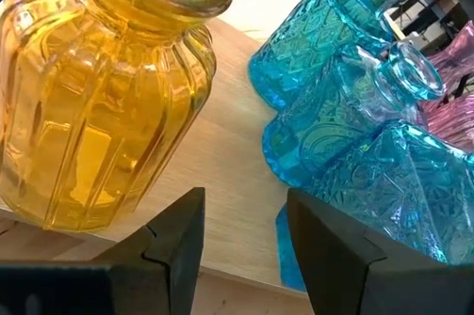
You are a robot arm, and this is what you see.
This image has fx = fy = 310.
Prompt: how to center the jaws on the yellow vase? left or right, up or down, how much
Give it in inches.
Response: The in-plane displacement between the gripper axis and the yellow vase amounts to 1.5 in to the left and 1.9 in up.

